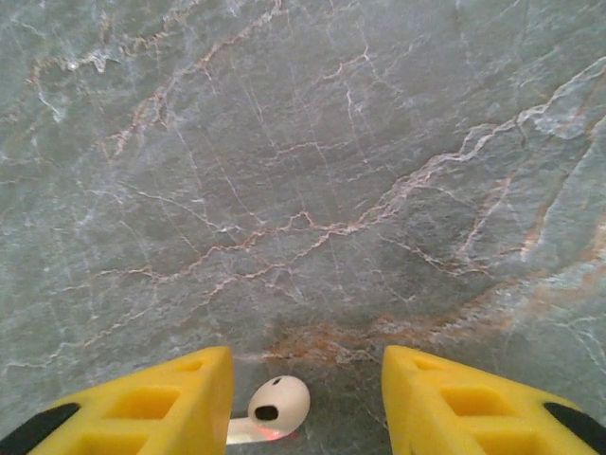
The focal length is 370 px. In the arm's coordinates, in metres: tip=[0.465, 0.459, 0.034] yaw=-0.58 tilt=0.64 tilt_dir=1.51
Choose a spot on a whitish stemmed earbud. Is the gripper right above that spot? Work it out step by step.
Whitish stemmed earbud: pixel (276, 403)
Where the gripper would land: (317, 356)
Error right in the image: about -0.007 m
Error up in the image: about -0.009 m
Image right, in the arm's axes = (cos(yaw), sin(yaw)) = (cos(-0.58), sin(-0.58)) = (0.836, -0.548)
Image up, in the arm's axes = (-sin(yaw), cos(yaw)) = (0.548, 0.836)
Move = error right * image right + error up * image up = -0.007 * (0.836, -0.548) + (-0.009) * (0.548, 0.836) = (-0.011, -0.004) m
New position = tip + move = (0.465, 0.459) + (-0.011, -0.004) = (0.454, 0.455) m
Length of the move = sqrt((-0.011)^2 + (-0.004)^2) = 0.012 m
Lined up (within 0.02 m)? 0.012 < 0.02, so yes
